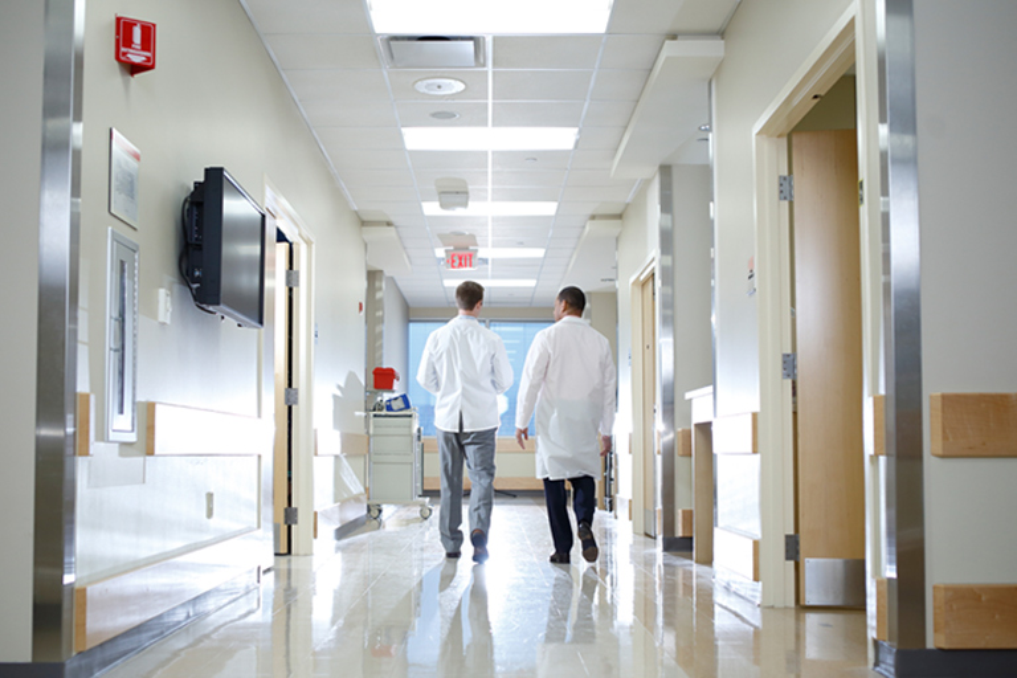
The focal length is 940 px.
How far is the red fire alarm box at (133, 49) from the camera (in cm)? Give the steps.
Opposite edges: (133, 18), (133, 76)
Real size ≈ 17.9 cm
Size in the image = 76 - 18 = 58 px
Depth = focal length · real size / size in the image = 940 · 17.9 / 58 = 290.1 cm
